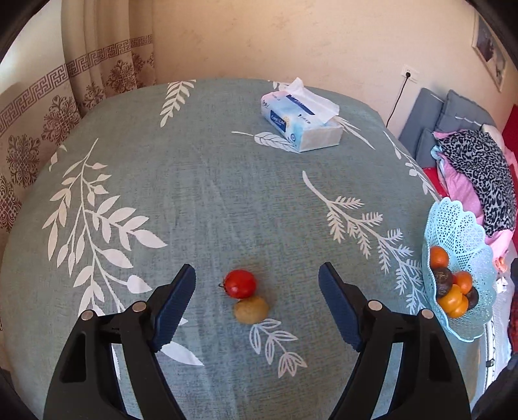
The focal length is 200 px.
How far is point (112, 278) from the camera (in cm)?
15.5
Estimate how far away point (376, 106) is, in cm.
101.6
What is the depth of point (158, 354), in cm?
12.6
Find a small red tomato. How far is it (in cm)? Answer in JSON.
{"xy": [240, 282], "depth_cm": 15.6}
